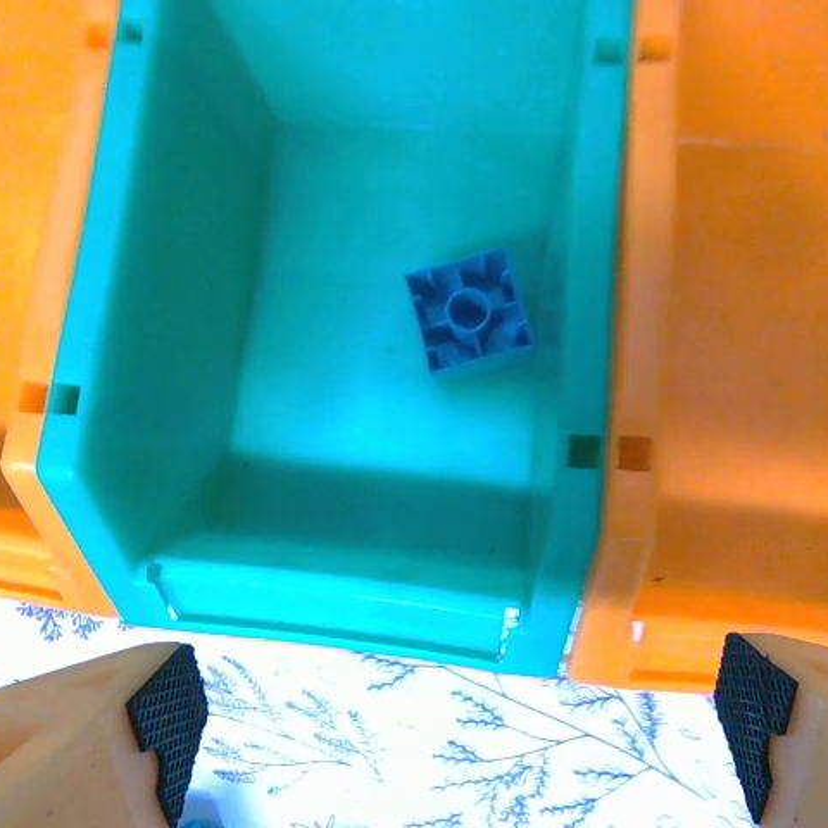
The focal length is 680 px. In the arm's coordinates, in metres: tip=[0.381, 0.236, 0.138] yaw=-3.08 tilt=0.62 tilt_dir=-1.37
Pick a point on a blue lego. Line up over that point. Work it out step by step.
Blue lego: at (471, 314)
Where the gripper would land: (486, 610)
Offset right in the image ≈ -0.003 m
Offset up in the image ≈ 0.082 m
Image right, in the arm's axes = (cos(yaw), sin(yaw)) = (cos(-3.08), sin(-3.08)) = (-0.998, -0.062)
Image up, in the arm's axes = (-sin(yaw), cos(yaw)) = (0.062, -0.998)
Move = offset right × image right + offset up × image up = -0.003 × (-0.998, -0.062) + 0.082 × (0.062, -0.998) = (0.008, -0.082) m
Goal = tip + move = (0.381, 0.236) + (0.008, -0.082) = (0.389, 0.154) m
Length of the move = √(0.008² + (-0.082)²) = 0.082 m
Lined up to begin with (within 0.02 m)? 0.082 ≥ 0.02, so no
